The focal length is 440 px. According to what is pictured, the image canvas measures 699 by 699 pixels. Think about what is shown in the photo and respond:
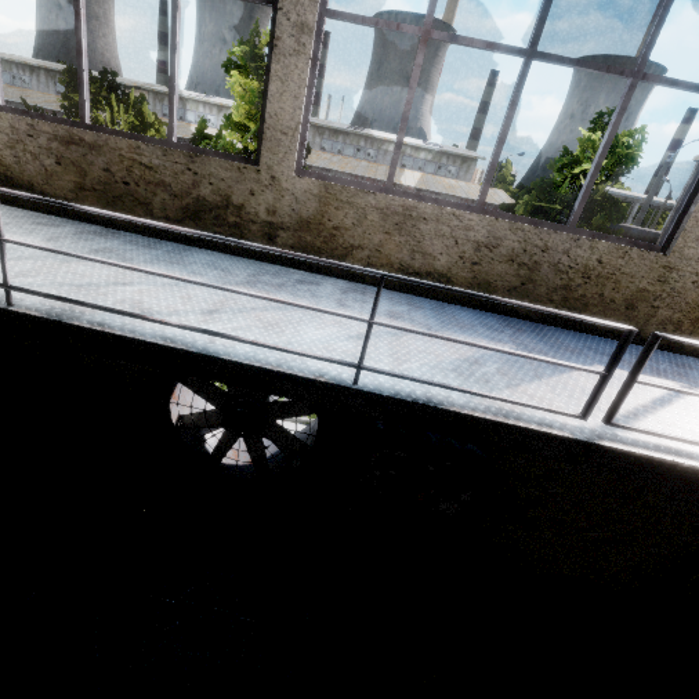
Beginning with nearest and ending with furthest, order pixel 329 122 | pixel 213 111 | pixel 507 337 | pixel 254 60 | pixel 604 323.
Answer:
pixel 604 323
pixel 507 337
pixel 254 60
pixel 213 111
pixel 329 122

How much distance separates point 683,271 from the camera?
4.68 m

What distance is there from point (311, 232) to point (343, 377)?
251 cm

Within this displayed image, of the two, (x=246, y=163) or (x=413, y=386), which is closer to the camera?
(x=413, y=386)

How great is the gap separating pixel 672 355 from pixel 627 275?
99 centimetres

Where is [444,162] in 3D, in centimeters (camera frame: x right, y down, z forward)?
(886, -1776, 4478)

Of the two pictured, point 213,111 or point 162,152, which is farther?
point 213,111

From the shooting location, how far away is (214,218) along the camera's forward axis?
4.72 m

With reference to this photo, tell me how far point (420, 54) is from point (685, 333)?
3829mm

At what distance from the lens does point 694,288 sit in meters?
4.73

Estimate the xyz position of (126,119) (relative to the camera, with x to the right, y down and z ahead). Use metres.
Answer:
(-9.88, -10.09, 19.67)

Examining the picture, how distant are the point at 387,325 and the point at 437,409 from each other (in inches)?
23.1

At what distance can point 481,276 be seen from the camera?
4.80m

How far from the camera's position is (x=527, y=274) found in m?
4.76

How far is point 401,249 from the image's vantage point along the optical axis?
474 cm

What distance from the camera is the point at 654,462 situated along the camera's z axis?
2628 millimetres

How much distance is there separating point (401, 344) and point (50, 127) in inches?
167

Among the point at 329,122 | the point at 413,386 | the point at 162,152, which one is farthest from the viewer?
the point at 329,122

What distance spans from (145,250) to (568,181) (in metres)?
20.0

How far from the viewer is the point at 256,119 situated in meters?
19.0

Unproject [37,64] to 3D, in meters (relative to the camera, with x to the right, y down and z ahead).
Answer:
(-30.22, -27.49, 42.93)

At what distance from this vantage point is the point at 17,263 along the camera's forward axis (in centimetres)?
323

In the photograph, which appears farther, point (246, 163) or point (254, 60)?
point (254, 60)
